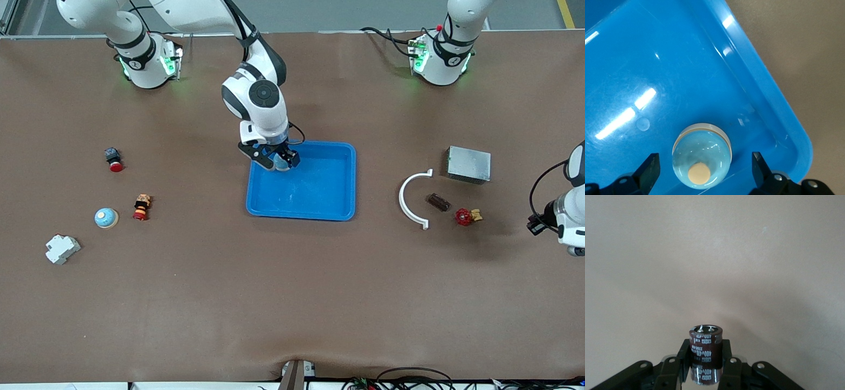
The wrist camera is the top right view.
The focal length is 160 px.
- Pixel x=728, y=77 further away than the blue tray at x=768, y=93? Return JSON.
- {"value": true}
- Looking at this photo, is the tan button at x=699, y=174 farther from the camera than pixel x=678, y=133? Return JSON.
- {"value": false}
- Can you tell if pixel x=839, y=53 is more than 6.6 centimetres away from the camera? Return JSON.
- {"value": true}
- What's the depth of pixel x=724, y=132 in this frame, in cm? Return JSON.
- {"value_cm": 17}
- Is the camera closer to pixel x=639, y=27 than to pixel x=661, y=166? Return JSON.
- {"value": true}
